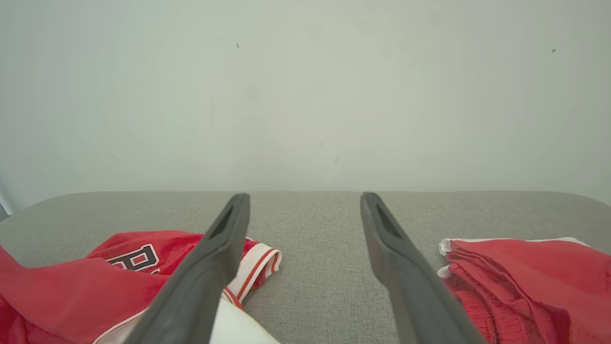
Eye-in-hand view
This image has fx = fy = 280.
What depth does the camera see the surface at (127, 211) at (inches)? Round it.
Maybe 17 in.
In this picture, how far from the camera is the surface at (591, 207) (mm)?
367 mm.
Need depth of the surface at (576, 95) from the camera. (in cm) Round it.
The depth is 45 cm.
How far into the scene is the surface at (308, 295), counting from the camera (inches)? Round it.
Around 10 in.
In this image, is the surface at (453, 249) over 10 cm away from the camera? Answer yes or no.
yes
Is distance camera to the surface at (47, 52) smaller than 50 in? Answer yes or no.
yes
